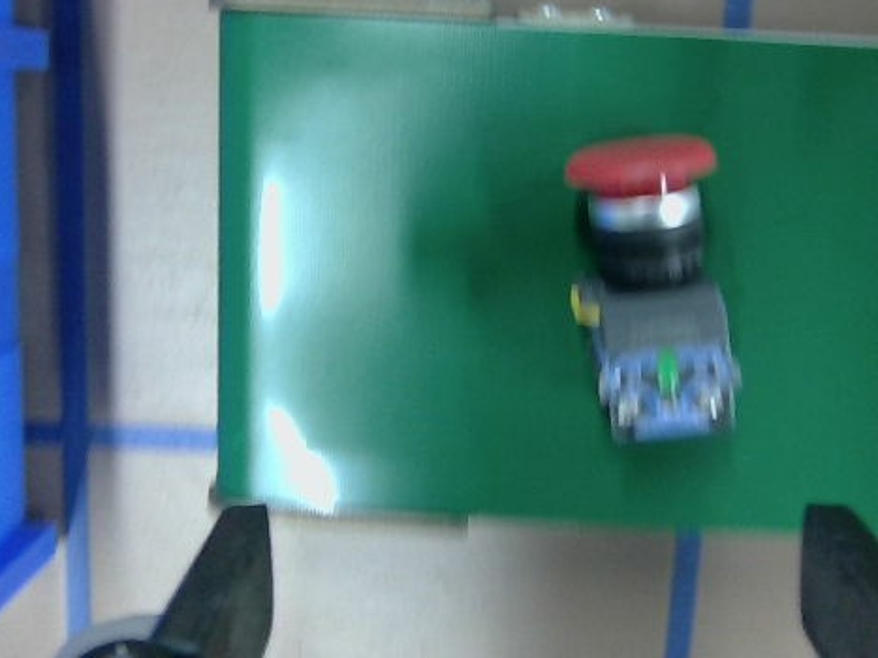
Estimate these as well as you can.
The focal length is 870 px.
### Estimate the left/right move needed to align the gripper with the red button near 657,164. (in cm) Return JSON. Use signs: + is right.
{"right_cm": 3.7}

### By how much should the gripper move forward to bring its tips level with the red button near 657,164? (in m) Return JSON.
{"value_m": 0.088}

